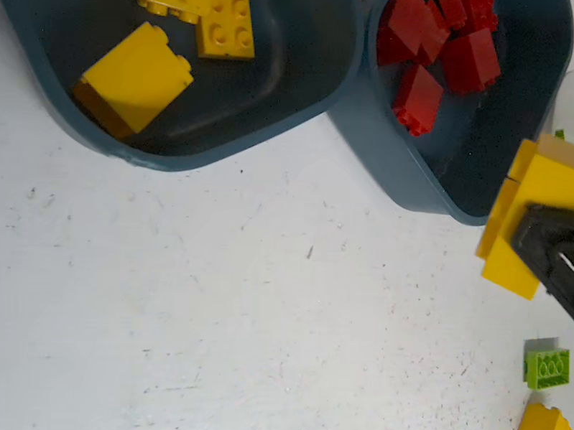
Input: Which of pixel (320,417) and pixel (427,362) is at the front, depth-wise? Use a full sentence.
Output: Looking at pixel (320,417) and pixel (427,362), the camera sits closer to pixel (320,417).
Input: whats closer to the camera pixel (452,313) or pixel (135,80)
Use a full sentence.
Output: In the comparison between pixel (452,313) and pixel (135,80), the closer to the camera is pixel (135,80).
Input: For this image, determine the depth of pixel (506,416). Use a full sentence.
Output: Looking through the camera, pixel (506,416) is about 0.434 metres away.
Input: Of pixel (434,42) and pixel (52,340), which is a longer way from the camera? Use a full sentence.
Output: Of pixel (434,42) and pixel (52,340), the camera is farther from pixel (434,42).
